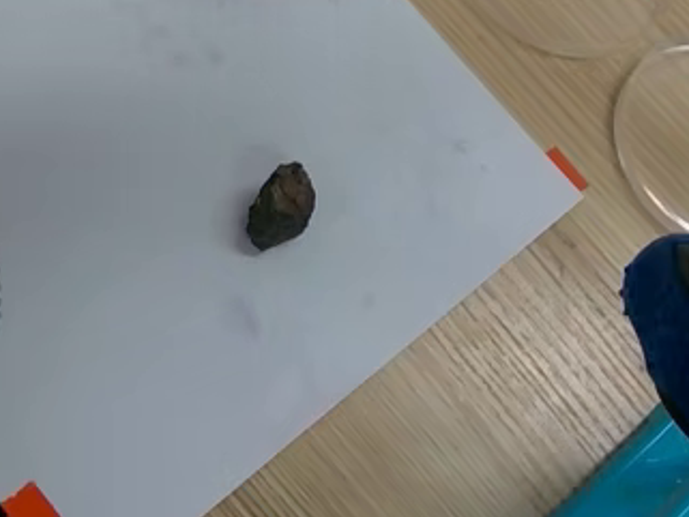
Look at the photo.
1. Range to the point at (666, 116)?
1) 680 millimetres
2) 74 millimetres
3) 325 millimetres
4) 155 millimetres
3
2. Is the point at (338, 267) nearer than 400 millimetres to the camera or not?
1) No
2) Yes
2
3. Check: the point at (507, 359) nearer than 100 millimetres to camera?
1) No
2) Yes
1
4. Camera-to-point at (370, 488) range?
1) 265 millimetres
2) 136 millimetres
1
